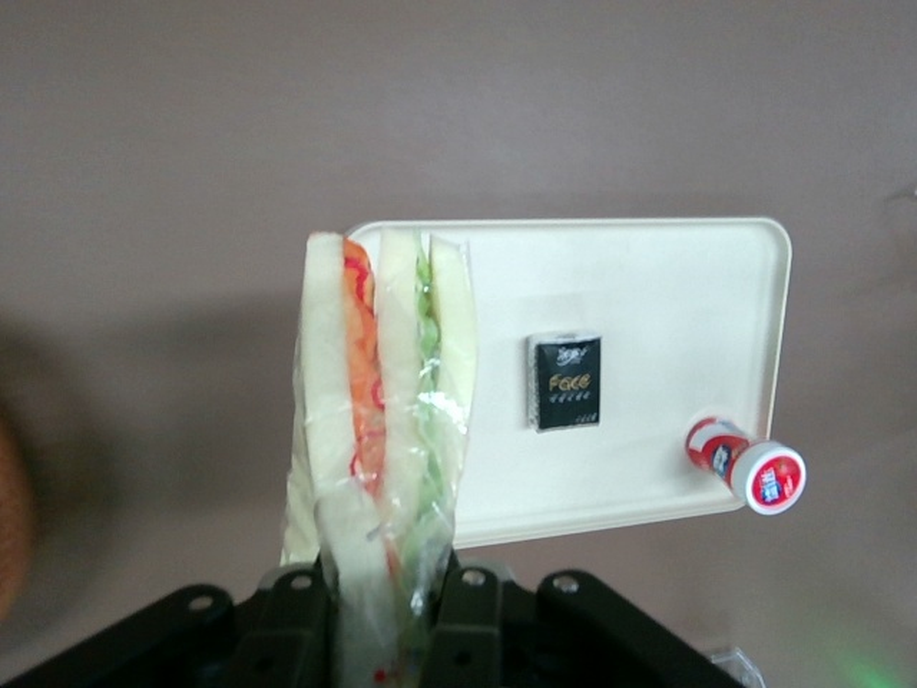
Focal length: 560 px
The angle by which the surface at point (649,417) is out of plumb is 90 deg.
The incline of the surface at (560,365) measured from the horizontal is 8 deg.
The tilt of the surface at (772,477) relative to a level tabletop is 2 deg.
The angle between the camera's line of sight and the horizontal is 73 deg.
